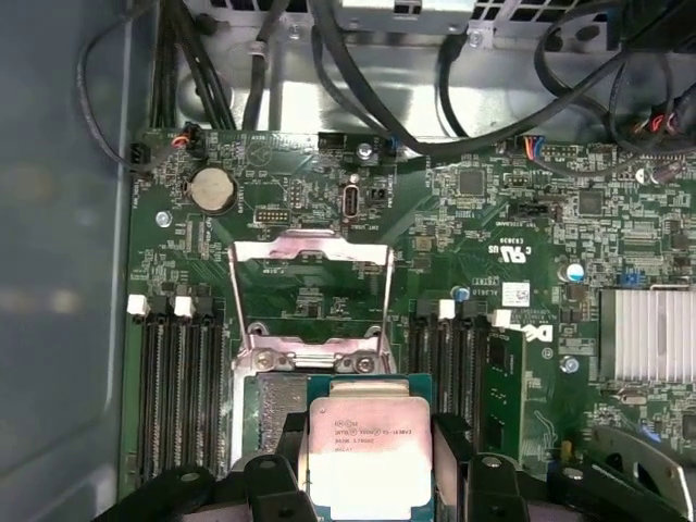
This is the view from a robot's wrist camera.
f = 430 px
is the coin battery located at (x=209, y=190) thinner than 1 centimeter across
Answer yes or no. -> No.
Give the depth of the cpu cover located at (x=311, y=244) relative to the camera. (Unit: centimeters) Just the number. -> 20.2
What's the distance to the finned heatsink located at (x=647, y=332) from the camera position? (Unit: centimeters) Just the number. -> 19.7
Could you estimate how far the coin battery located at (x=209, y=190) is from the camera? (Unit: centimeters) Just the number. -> 20.0
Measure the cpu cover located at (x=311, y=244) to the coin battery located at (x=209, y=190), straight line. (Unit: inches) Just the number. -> 2.1
